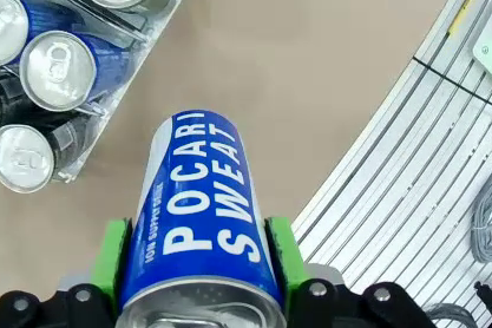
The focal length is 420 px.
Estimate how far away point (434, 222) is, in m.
0.560
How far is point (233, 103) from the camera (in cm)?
40.6
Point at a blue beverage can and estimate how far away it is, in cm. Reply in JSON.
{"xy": [201, 299], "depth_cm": 10.0}
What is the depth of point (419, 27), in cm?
39.0
